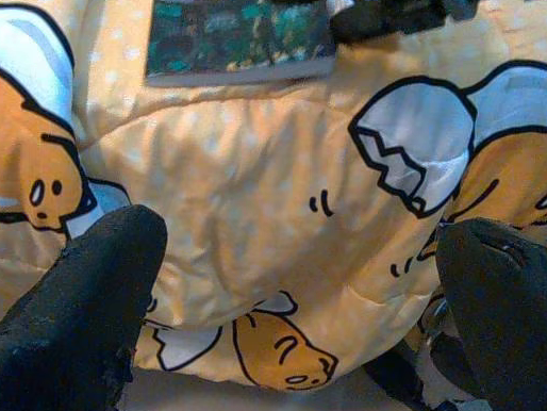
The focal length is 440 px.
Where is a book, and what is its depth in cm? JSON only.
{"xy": [217, 32], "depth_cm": 34.4}
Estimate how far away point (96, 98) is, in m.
0.321
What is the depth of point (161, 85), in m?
0.329
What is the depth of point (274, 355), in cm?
55.4
